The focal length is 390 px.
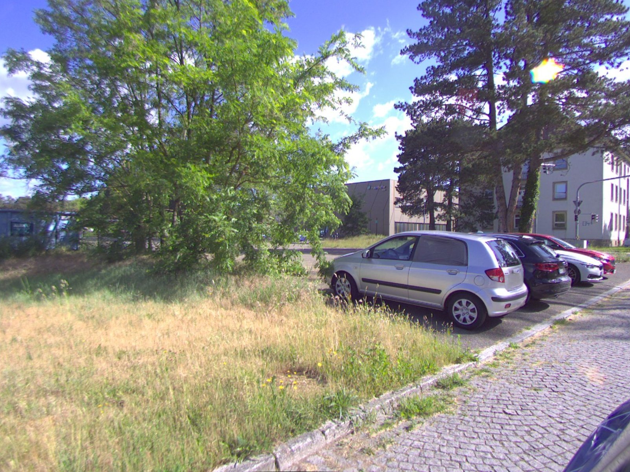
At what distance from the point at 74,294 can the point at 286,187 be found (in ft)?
15.5

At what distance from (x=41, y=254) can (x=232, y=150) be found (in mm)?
7087

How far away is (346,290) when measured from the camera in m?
7.90

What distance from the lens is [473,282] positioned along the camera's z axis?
6.25 m

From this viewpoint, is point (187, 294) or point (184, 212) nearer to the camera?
point (187, 294)

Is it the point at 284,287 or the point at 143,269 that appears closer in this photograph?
the point at 284,287

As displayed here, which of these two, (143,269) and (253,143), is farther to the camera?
(143,269)

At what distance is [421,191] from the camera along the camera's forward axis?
177 ft

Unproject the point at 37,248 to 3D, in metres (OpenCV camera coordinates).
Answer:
(-8.61, 0.37, 11.73)

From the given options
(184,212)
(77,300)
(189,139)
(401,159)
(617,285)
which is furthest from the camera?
(401,159)

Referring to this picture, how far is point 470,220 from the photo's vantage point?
49567mm

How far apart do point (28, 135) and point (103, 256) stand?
3768 millimetres

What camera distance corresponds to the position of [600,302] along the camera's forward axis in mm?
9416

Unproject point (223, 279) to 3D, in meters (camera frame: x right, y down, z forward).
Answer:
(-1.89, 0.88, 8.04)

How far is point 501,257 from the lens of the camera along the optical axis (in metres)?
6.35

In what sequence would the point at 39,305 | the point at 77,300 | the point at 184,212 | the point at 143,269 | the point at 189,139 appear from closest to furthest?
the point at 39,305
the point at 77,300
the point at 189,139
the point at 143,269
the point at 184,212

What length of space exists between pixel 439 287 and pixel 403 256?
0.84 meters

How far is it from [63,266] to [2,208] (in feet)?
18.9

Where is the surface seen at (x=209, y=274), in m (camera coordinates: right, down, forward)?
(-2.28, 0.81, 8.36)

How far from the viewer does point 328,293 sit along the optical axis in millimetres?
8541

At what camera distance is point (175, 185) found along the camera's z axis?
7.35 m

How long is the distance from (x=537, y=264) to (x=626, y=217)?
59.7 m

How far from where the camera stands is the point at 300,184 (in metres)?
8.36
